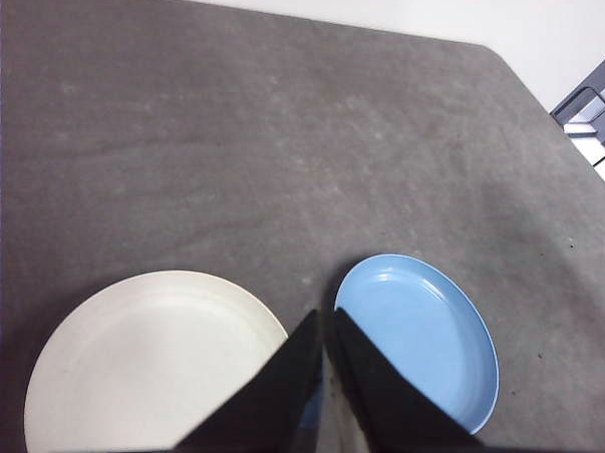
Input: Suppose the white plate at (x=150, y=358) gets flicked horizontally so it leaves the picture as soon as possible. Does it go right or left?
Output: left
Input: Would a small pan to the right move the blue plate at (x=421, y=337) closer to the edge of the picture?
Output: no
